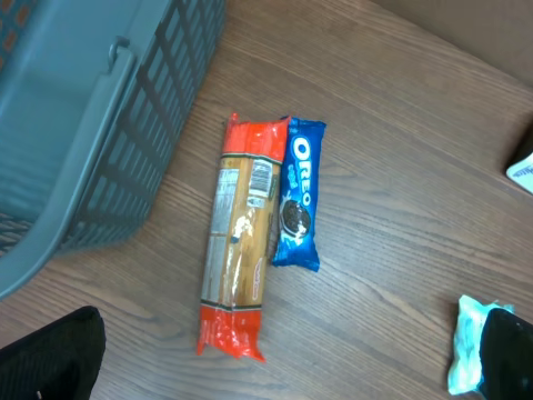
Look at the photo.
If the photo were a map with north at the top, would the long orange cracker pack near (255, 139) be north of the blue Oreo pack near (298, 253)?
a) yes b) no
a
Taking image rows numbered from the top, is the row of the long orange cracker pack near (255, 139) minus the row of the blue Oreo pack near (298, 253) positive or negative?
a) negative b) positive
a
